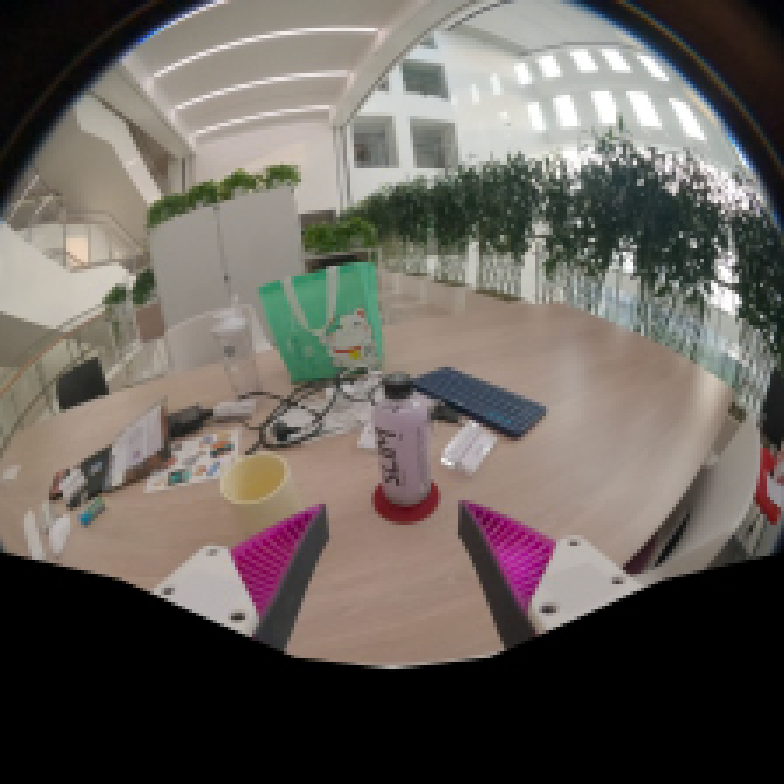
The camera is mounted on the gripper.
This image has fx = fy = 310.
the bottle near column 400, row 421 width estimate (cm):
5.9
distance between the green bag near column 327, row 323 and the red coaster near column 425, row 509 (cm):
46.1
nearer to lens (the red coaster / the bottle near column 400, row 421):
bottle
